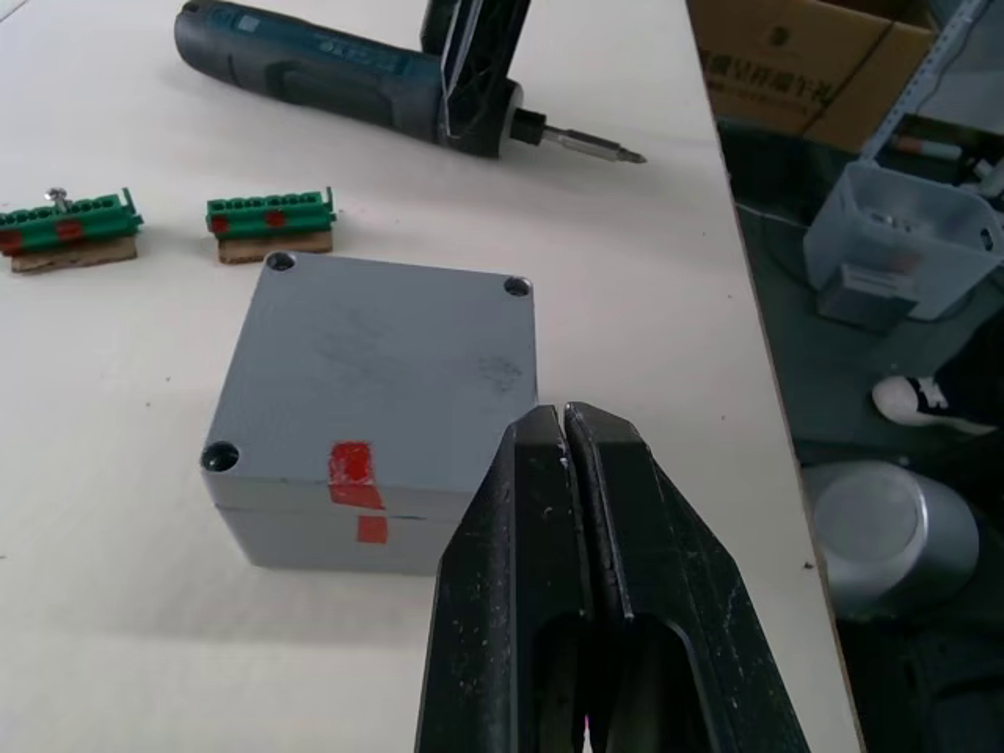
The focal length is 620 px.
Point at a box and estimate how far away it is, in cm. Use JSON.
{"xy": [369, 410], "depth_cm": 14.8}
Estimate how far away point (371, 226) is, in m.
0.27
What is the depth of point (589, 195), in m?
0.30
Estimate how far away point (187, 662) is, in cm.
16.1
